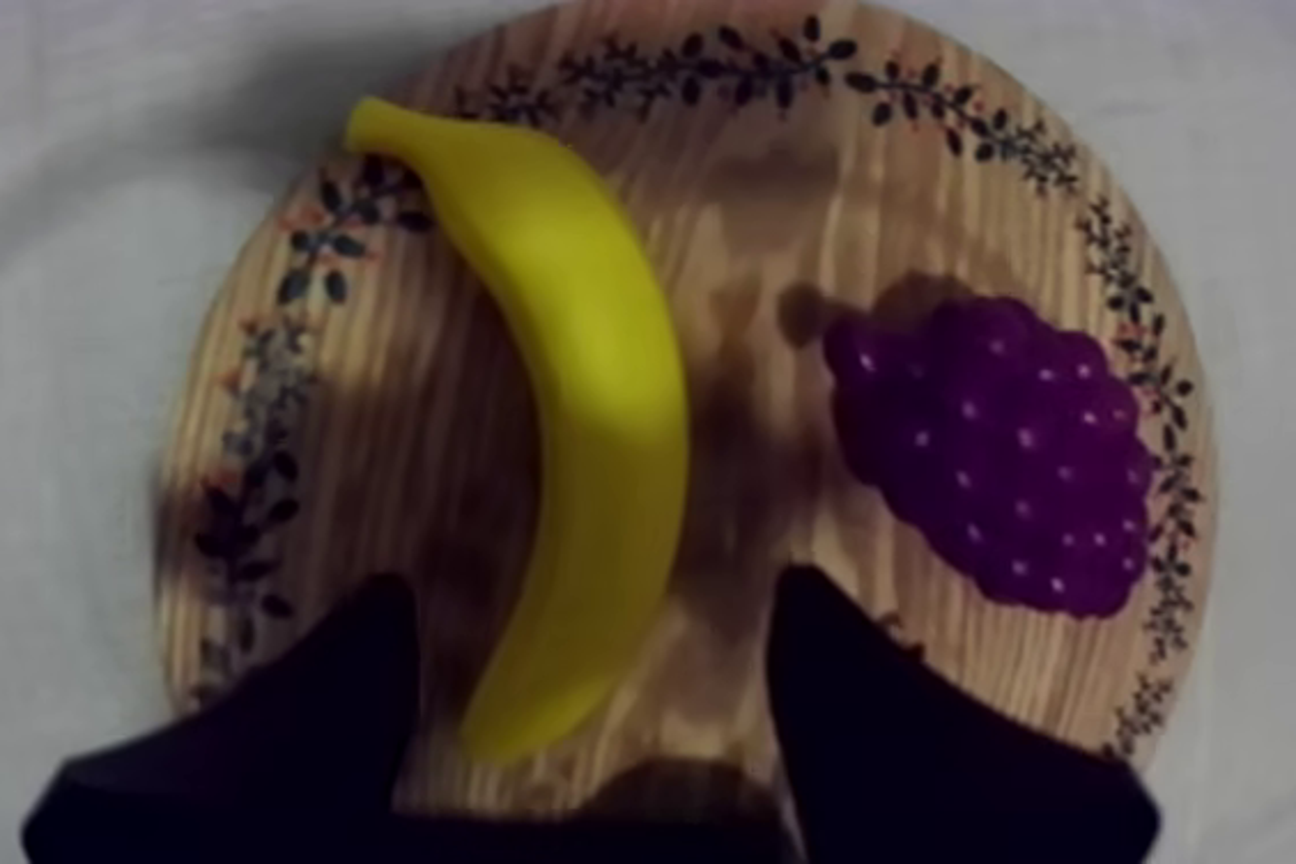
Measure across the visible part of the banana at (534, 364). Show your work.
Physical size ≈ 12.4 cm
Opposite edges: (489, 125), (600, 707)
Size in pixels = √((600 - 489)² + (707 - 125)²) = 592 px
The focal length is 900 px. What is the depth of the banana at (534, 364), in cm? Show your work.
Distance from the camera = focal length · physical size / size in pixels = 900 · 12.4 / 592 = 18.9 cm
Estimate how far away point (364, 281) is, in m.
0.19
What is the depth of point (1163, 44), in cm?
23.9
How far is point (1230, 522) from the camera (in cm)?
26.1
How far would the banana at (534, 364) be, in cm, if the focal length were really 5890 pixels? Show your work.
Distance from the camera = focal length · physical size / size in pixels = 5890 · 12.4 / 592 = 123.4 cm
